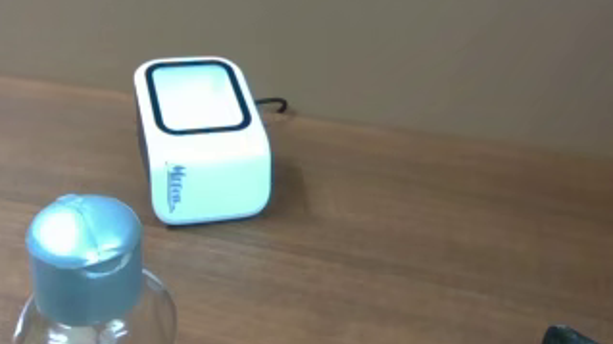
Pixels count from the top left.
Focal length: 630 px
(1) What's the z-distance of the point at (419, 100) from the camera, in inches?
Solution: Its depth is about 24.6 inches.
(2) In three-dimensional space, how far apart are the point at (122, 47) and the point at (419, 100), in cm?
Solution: 31.2 centimeters
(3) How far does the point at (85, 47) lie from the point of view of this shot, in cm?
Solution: I'd say 64.4 centimeters.
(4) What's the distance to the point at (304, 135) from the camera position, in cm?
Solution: The point at (304, 135) sits about 60.8 centimeters away.
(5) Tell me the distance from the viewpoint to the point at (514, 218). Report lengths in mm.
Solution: Roughly 513 millimeters.
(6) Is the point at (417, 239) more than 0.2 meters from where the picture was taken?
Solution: Yes
